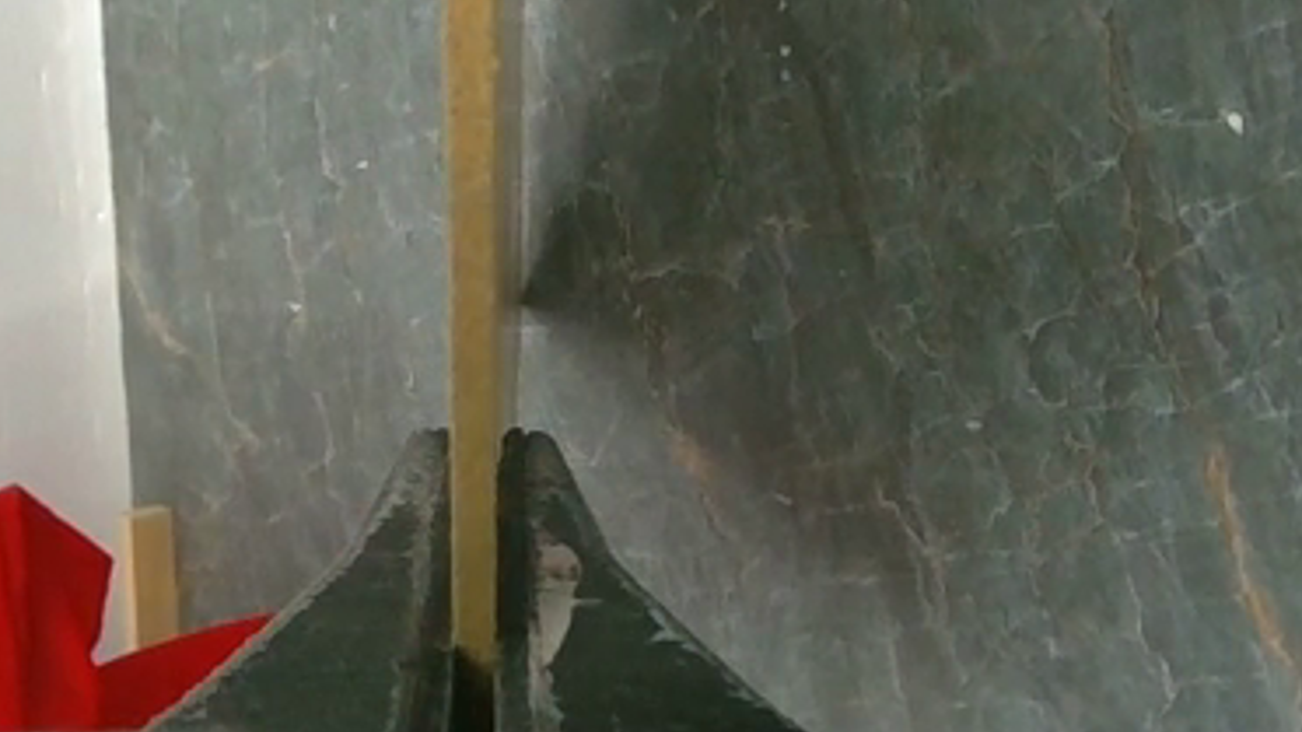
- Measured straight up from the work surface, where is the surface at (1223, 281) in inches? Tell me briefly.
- It's 0.0 in up.
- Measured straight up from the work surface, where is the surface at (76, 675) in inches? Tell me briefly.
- Its height is 6.8 in.
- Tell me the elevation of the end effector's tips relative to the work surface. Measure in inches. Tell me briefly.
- The drop is 10.8 in.
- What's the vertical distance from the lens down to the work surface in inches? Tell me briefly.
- The camera is at 14.7 in.
